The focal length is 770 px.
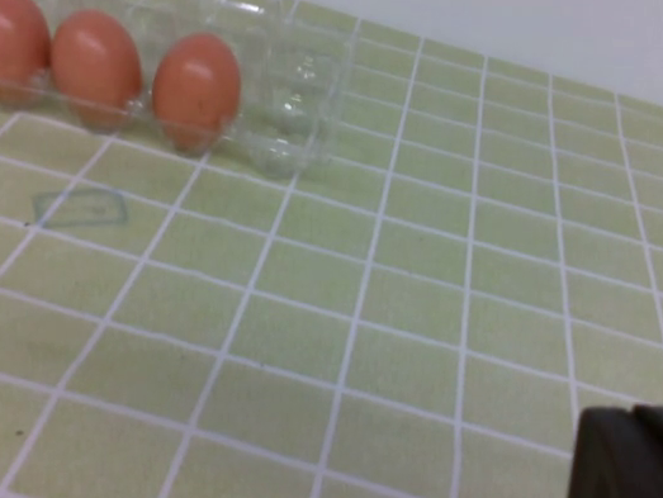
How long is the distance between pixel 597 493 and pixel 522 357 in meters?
0.244

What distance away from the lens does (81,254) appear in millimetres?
333

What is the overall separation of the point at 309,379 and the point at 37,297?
114mm

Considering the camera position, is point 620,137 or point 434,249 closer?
point 434,249

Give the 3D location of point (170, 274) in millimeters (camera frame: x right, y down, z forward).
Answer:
(-70, 11, 335)

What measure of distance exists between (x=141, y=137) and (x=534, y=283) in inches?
8.46

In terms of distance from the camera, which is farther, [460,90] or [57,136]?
[460,90]

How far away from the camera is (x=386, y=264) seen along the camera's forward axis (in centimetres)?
37.1

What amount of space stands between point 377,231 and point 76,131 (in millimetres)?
162

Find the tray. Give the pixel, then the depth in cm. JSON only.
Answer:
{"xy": [293, 102], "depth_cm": 46.2}

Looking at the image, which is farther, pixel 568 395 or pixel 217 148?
pixel 217 148

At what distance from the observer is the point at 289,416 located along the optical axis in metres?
0.292

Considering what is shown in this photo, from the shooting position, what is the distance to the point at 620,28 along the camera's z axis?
1.807 ft

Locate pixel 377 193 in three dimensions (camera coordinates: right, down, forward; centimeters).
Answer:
(2.5, -3.0, 41.3)

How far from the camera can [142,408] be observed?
11.10 inches

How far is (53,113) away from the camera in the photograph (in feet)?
1.294

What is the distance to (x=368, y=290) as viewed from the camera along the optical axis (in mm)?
353

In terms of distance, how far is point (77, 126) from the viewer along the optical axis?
0.396 m
